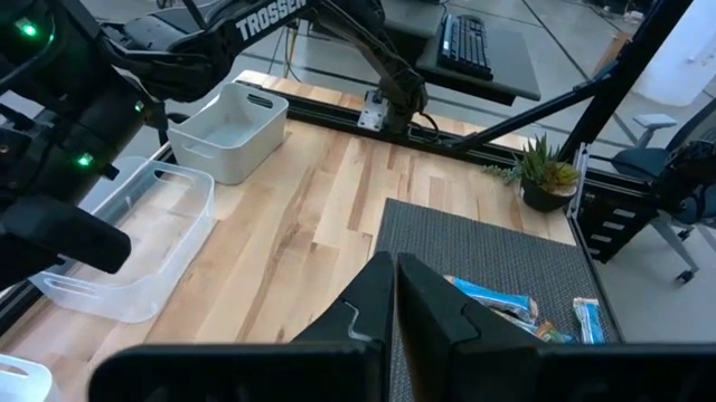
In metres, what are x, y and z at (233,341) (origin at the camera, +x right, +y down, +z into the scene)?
(-0.147, 0.158, 0.415)

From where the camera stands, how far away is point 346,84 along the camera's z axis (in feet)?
9.339

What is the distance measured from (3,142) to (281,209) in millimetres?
371

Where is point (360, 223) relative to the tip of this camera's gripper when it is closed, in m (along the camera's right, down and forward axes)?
(-0.010, 0.012, 0.481)

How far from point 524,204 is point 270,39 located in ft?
10.203

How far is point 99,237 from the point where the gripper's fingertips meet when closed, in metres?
0.210

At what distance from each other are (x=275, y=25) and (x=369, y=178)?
352mm

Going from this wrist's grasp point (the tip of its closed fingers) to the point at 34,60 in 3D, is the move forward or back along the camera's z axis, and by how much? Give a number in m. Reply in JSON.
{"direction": "forward", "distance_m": 0.116}

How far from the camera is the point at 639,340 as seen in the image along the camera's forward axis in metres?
1.526

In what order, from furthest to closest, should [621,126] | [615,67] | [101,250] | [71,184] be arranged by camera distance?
[621,126]
[615,67]
[71,184]
[101,250]

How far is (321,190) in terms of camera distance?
63.2 centimetres

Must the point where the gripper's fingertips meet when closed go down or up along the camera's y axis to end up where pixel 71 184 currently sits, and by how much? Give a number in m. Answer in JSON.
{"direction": "up", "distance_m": 0.034}

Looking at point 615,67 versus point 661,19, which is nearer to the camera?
point 661,19

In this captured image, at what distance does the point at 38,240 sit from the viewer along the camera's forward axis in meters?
0.202

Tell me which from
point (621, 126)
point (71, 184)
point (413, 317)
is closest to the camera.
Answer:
point (413, 317)

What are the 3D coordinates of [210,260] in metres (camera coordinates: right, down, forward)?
(-0.203, 0.076, 0.489)

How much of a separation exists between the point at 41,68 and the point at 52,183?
7.7cm

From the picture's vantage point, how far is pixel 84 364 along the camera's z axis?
37.0cm

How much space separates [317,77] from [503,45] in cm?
189.7

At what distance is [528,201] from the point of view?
27.45 inches

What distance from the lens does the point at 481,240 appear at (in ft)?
2.001

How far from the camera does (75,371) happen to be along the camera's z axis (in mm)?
364

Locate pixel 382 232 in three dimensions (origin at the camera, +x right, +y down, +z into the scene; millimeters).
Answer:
(34, 46, 584)

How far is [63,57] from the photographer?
23.9 cm

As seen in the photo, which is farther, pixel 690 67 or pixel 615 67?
pixel 690 67

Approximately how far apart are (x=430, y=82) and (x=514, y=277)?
64.3 cm
